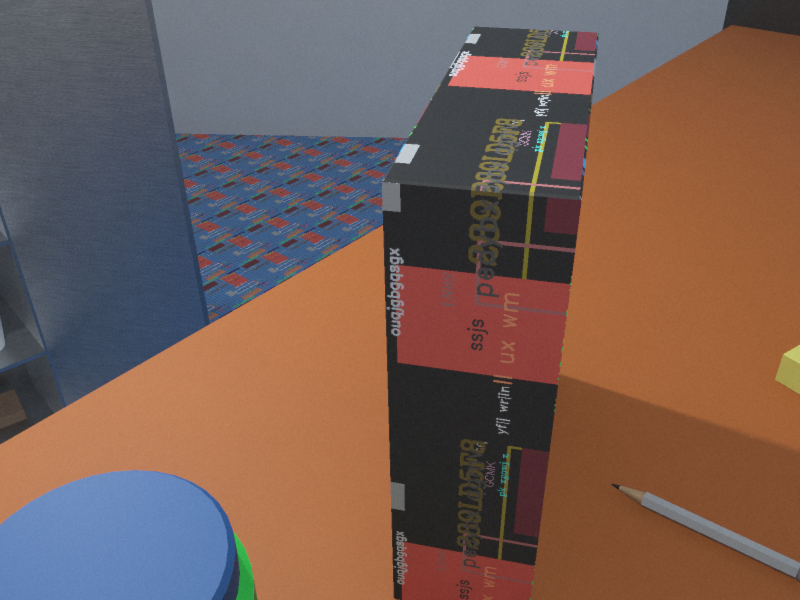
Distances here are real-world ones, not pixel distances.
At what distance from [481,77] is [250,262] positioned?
2.012 m

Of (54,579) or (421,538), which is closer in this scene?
(54,579)

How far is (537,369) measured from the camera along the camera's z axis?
26.9cm

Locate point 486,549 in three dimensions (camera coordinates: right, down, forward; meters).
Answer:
(0.036, 0.103, 0.326)

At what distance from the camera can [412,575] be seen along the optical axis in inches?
13.66

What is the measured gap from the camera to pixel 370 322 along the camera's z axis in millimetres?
542

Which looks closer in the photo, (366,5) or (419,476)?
(419,476)

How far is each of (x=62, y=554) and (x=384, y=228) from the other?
0.140 metres

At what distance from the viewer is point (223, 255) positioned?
231.6 centimetres

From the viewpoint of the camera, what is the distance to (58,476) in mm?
426

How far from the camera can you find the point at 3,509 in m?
0.407

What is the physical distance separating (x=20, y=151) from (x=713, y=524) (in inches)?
38.96

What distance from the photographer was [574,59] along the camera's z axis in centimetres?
34.2

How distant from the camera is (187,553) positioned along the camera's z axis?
0.780ft

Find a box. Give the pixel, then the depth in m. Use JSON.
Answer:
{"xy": [482, 308], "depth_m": 0.261}

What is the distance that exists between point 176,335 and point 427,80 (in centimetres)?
199.3

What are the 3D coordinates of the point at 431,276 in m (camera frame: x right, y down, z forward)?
(0.010, -0.008, 0.259)

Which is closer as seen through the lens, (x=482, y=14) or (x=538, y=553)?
(x=538, y=553)
